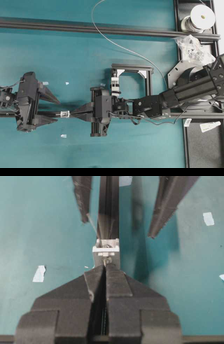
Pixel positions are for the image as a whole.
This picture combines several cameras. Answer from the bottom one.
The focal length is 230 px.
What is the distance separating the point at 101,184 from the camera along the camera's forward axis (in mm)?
231

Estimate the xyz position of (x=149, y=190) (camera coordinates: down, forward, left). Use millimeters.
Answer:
(-89, 275, -47)

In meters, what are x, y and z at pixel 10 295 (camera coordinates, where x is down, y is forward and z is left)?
(0.030, 0.215, 0.094)

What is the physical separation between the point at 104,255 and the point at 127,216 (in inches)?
3.92

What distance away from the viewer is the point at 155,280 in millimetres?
216

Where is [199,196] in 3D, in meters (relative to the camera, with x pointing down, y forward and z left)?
(-0.079, 0.267, -0.105)

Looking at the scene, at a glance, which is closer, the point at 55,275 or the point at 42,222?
the point at 55,275

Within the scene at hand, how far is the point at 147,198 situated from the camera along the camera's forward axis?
26.9 centimetres

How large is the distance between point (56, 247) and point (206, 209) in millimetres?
172

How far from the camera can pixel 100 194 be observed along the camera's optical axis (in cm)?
22.4

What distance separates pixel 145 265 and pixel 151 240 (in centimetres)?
3.0

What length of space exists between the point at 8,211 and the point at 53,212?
5.4cm

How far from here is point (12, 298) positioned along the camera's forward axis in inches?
8.38

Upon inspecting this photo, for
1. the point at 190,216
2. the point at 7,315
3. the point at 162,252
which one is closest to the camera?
the point at 7,315

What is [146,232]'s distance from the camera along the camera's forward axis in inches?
9.62

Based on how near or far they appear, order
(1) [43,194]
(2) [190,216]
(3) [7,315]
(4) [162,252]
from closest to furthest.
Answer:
(3) [7,315] < (4) [162,252] < (2) [190,216] < (1) [43,194]

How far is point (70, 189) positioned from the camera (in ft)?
0.923

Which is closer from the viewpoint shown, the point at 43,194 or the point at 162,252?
the point at 162,252

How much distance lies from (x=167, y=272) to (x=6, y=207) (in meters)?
0.201

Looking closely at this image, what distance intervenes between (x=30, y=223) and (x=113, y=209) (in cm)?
10.3

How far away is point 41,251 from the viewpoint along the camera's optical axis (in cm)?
23.7

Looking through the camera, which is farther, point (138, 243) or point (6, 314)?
point (138, 243)

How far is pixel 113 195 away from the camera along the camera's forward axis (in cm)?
22.4
